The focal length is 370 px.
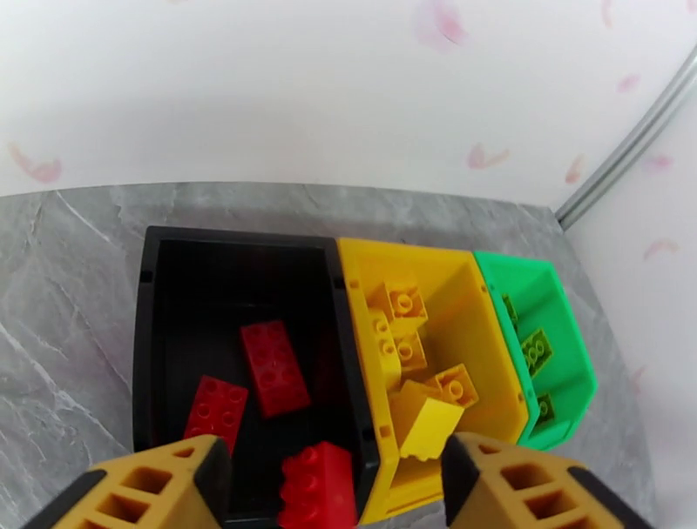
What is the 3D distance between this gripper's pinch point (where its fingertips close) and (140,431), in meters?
0.105

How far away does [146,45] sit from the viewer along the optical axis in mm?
190

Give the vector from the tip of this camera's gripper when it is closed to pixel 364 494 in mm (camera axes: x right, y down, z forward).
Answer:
(11, 73, 84)

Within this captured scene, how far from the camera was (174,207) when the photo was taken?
0.970ft

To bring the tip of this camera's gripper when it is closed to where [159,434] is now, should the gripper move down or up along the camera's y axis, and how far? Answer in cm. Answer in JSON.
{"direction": "down", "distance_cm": 3.1}

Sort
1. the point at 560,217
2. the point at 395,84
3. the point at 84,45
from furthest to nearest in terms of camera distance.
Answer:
1. the point at 560,217
2. the point at 395,84
3. the point at 84,45

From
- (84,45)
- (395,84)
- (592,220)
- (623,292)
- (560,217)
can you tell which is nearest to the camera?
(84,45)

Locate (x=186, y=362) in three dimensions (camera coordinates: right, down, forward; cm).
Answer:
(-10.5, 6.1, 23.0)

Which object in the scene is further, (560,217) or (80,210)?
(560,217)

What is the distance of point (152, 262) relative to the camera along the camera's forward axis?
18.0 centimetres

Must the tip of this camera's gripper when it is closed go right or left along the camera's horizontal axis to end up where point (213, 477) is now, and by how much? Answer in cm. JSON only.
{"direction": "left", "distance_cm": 3.4}

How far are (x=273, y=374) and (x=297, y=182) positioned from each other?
0.207 metres

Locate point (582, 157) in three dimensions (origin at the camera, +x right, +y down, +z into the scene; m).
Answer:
(0.390, -0.185, 0.463)

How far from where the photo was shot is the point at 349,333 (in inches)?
7.97

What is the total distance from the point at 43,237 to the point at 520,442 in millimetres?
416

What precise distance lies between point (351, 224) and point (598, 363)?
1.319ft

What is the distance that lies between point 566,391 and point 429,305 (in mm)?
169

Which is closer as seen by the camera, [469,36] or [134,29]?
[134,29]

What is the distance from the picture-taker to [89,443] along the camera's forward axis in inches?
6.87

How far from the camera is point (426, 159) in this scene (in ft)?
1.279

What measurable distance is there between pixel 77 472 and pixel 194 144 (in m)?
0.274

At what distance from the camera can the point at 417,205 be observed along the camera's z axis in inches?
16.45

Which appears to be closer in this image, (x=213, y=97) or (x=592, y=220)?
(x=213, y=97)

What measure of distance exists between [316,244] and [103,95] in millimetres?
206

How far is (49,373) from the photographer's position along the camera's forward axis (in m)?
0.184

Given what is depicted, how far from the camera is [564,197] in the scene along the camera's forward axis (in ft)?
1.831

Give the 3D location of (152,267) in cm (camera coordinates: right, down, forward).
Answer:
(-10.1, -0.3, 17.8)
